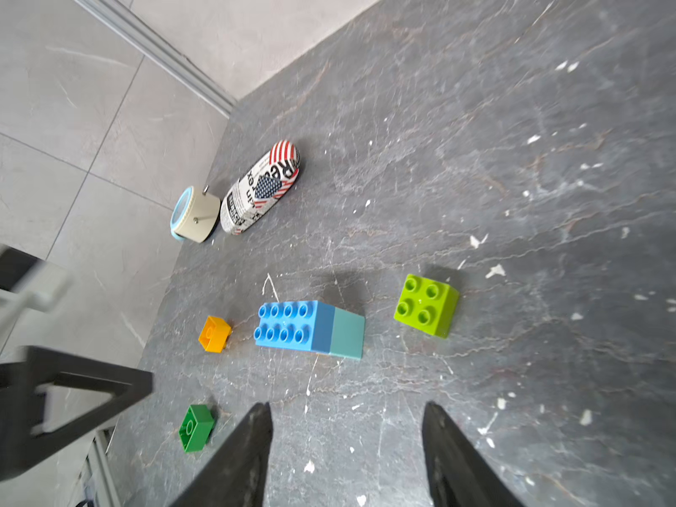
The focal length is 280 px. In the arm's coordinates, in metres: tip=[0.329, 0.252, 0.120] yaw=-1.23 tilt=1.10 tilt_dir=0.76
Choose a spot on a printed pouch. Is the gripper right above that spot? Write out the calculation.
Printed pouch: at (261, 188)
Where the gripper would land: (462, 417)
Error right in the image ≈ -0.200 m
Error up in the image ≈ 0.238 m
Image right, in the arm's axes = (cos(yaw), sin(yaw)) = (cos(-1.23), sin(-1.23)) = (0.334, -0.942)
Image up, in the arm's axes = (-sin(yaw), cos(yaw)) = (0.942, 0.334)
Move = error right × image right + error up × image up = -0.200 × (0.334, -0.942) + 0.238 × (0.942, 0.334) = (0.157, 0.268) m
New position = tip + move = (0.329, 0.252) + (0.157, 0.268) = (0.486, 0.520) m
Distance to move = √(0.157² + 0.268²) = 0.311 m
Lined up (within 0.02 m)? 0.311 ≥ 0.02, so no
